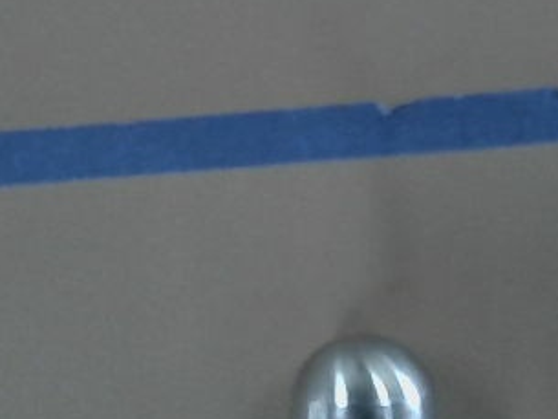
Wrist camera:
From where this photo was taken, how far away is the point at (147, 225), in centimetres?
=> 15.9
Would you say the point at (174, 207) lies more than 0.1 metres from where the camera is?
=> yep
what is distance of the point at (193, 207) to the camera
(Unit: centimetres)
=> 15.9
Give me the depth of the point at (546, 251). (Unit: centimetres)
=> 15.6
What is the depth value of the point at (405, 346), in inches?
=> 6.2
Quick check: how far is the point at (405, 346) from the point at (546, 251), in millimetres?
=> 31
